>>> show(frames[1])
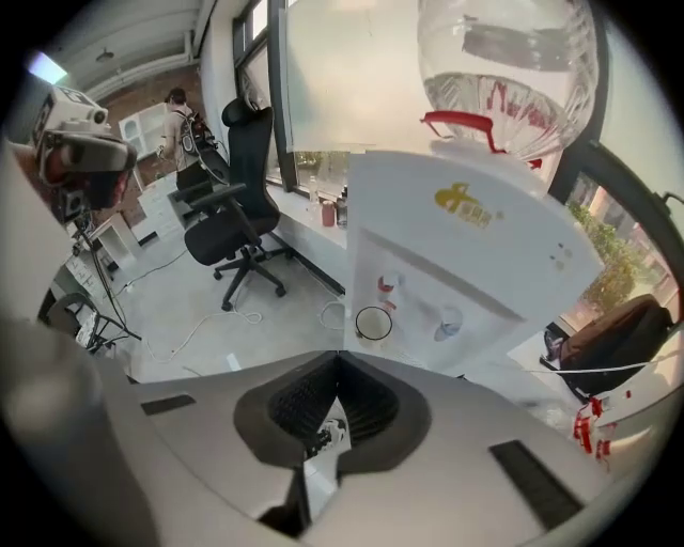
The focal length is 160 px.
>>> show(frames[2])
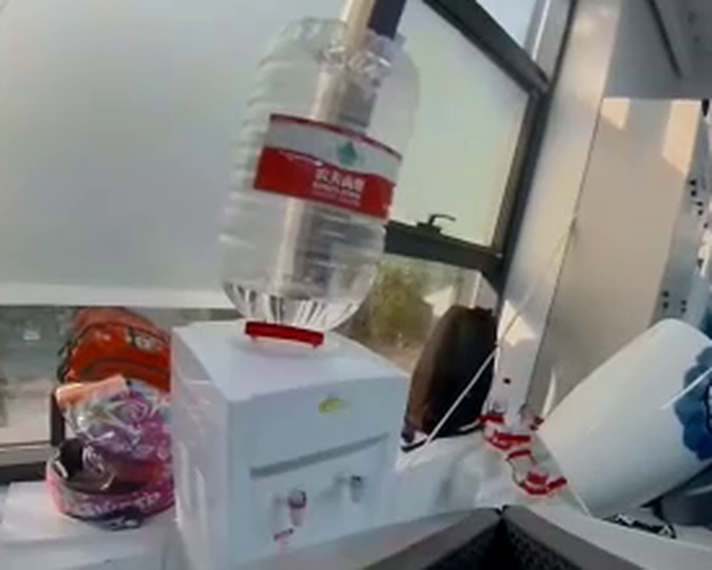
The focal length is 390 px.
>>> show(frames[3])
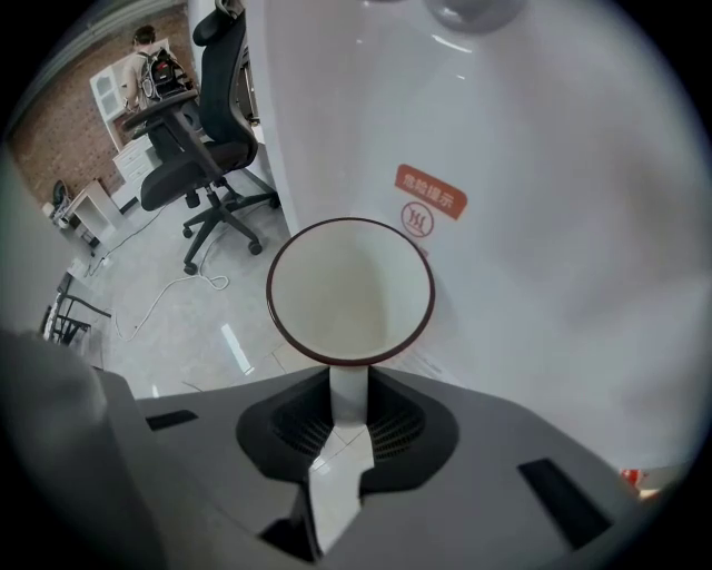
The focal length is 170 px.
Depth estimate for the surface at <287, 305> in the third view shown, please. 9 cm, roughly.
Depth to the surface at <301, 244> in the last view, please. That's 10 cm.
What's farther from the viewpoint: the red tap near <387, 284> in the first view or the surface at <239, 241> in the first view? The surface at <239, 241> in the first view, I'd say.
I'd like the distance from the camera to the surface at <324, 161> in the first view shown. 109 cm.
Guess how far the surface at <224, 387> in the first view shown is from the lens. The surface at <224, 387> in the first view shown sits about 5 cm away.
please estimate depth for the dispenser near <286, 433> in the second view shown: Estimated at 52 cm.
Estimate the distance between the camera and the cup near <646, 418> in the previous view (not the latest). The depth is 13 cm.
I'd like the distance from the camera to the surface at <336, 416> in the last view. It's roughly 9 cm from the lens.
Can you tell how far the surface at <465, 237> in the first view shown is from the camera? Roughly 13 cm from the viewpoint.
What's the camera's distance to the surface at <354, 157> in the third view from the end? Maybe 17 cm.
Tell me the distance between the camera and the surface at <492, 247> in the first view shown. About 12 cm from the camera.
